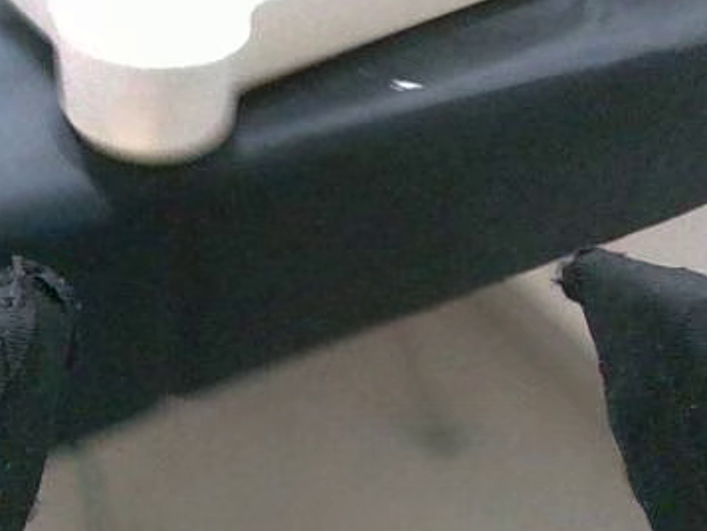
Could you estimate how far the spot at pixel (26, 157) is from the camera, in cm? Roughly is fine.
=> roughly 20 centimeters
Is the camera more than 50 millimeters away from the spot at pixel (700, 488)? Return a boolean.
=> true
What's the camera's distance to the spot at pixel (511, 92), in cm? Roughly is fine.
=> roughly 29 centimeters
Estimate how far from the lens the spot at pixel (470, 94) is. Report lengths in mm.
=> roughly 280 millimeters
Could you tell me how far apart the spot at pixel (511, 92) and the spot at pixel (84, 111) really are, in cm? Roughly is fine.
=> roughly 15 centimeters
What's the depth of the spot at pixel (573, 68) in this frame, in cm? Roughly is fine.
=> roughly 31 centimeters
